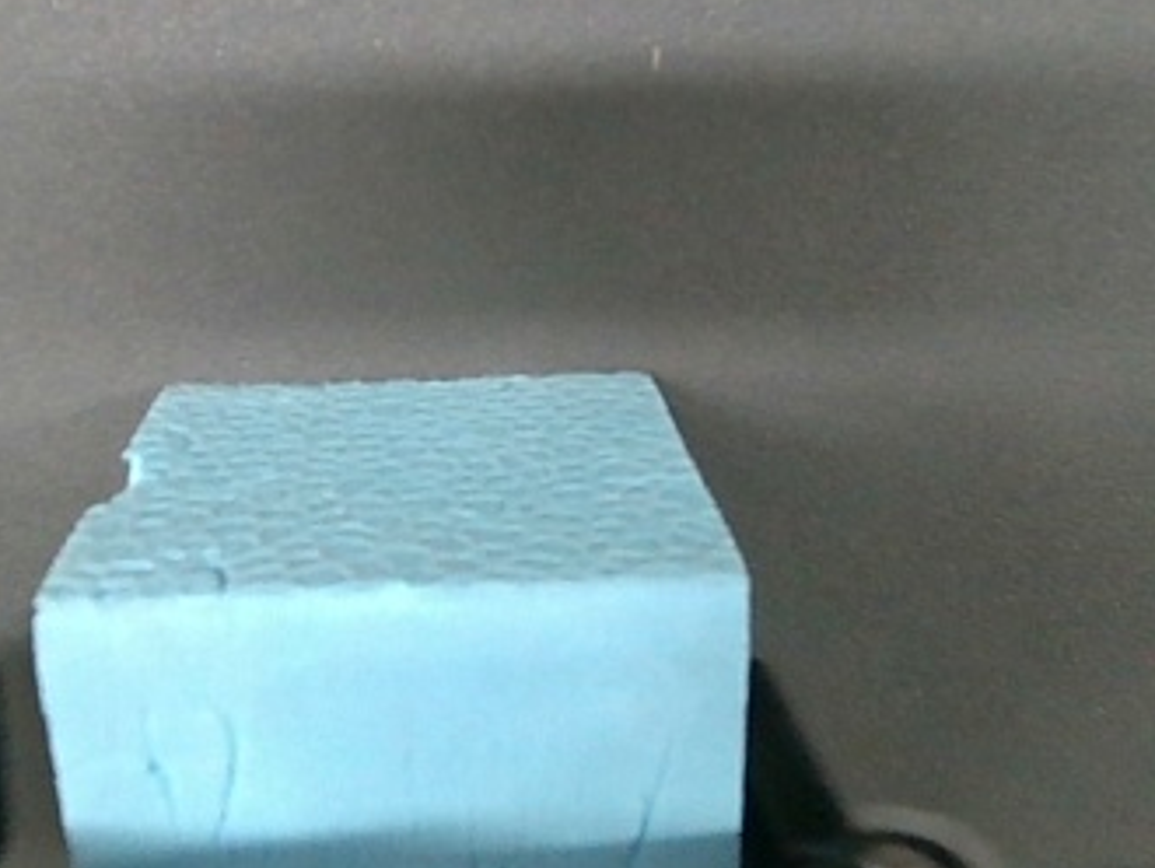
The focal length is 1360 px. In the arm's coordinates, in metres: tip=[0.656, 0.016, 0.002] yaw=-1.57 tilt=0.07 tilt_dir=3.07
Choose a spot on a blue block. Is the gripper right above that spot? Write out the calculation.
Blue block: pixel (397, 747)
Spot straight below the gripper: (356, 765)
Error right in the image ≈ 0.008 m
Error up in the image ≈ 0.033 m
Image right, in the arm's axes = (cos(yaw), sin(yaw)) = (cos(-1.57), sin(-1.57)) = (0.001, -1.000)
Image up, in the arm's axes = (-sin(yaw), cos(yaw)) = (1.000, 0.001)
Move = error right · image right + error up · image up = 0.008 · (0.001, -1.000) + 0.033 · (1.000, 0.001) = (0.033, -0.008) m
Target = tip + move = (0.656, 0.016) + (0.033, -0.008) = (0.689, 0.008) m
Length of the move = √(0.033² + (-0.008)²) = 0.034 m
Lined up (within 0.02 m)? 0.034 ≥ 0.02, so no
